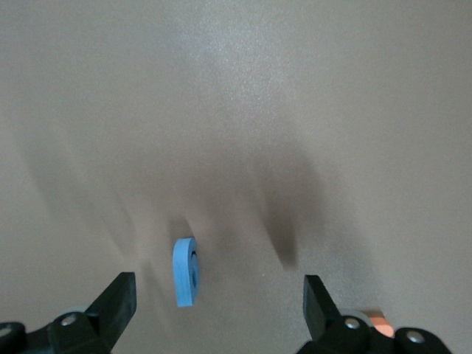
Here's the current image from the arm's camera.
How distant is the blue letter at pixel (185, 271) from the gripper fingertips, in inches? 1.2 in
